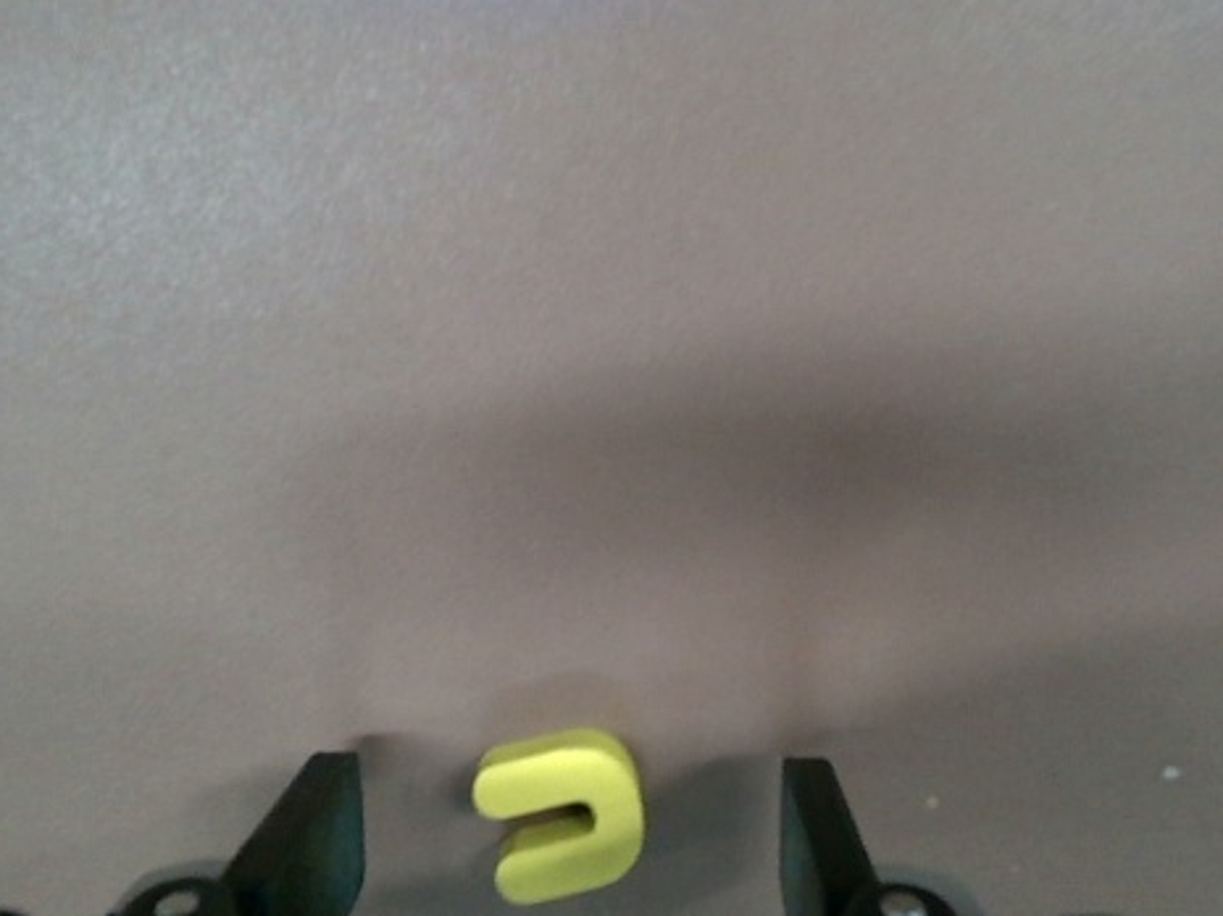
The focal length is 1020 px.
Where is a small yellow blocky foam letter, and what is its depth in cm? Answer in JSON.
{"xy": [572, 777], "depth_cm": 15.5}
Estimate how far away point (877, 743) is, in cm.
16.4
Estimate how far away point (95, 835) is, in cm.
16.1
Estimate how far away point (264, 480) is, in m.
0.155
